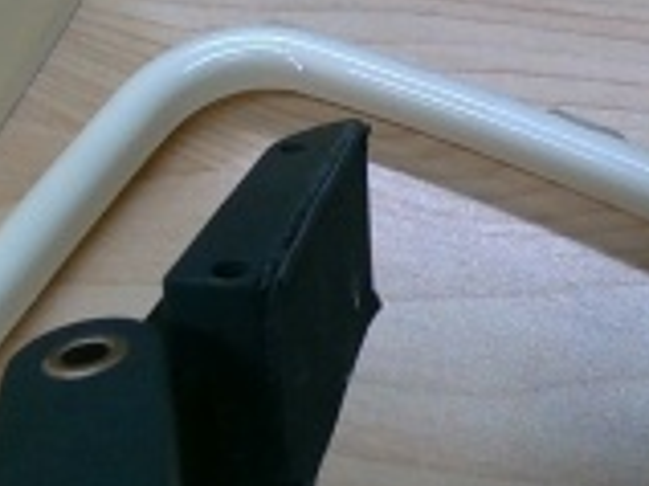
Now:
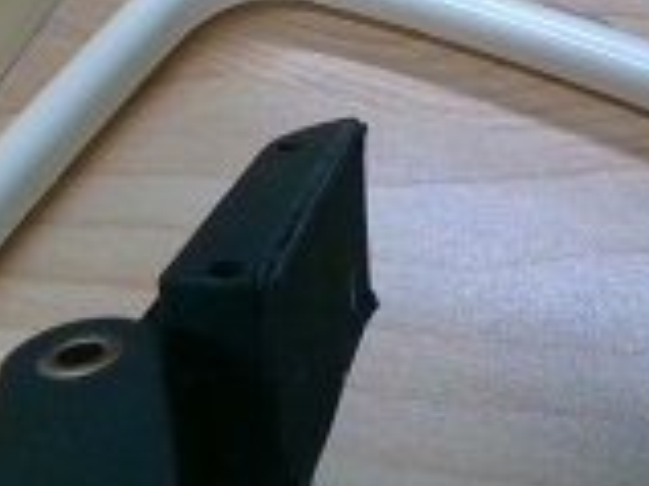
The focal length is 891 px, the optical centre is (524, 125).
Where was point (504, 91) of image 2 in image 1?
[506, 194]
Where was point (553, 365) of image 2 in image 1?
out of view
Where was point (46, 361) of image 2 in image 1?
on the gripper
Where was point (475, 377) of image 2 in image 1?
out of view
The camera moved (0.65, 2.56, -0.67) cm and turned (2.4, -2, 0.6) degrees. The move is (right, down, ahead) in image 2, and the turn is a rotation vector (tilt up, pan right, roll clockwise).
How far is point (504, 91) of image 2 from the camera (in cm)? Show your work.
In image 1: (506, 194)
Lens distortion: small
With the camera's turn undone = (506, 194) rotated by (-2.4, 2, -0.6) degrees = (538, 232)
Disparity in y = 232 - 91 = 141 px
Pixels from centre = 232 - 125 = 107 px
Depth = (focal length * move down - pixels from centre * move ahead) / disparity = (891 * 2.56 - 107 * (-0.67)) / 141 = (2280.96 - (-71.69)) / 141 = 2352.65 / 141 = 16.7 cm
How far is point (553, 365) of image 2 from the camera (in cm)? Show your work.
In image 1: out of view, so can't triangulate
Depth ~ 13.8 cm
